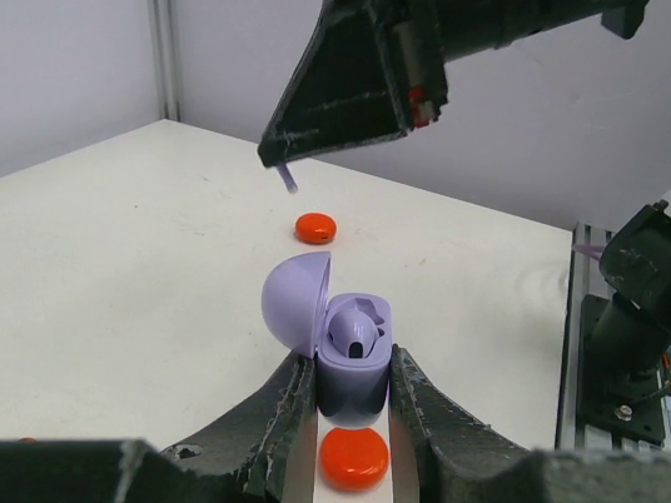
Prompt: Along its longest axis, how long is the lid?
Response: Approx. 2.7 cm

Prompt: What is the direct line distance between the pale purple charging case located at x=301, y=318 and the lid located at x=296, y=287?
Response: Approx. 0.9 cm

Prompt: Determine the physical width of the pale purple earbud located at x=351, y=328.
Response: Approx. 1.3 cm

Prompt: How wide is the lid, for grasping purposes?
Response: Approx. 1.8 cm

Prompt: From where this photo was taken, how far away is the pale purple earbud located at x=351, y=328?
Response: Approx. 13.2 cm

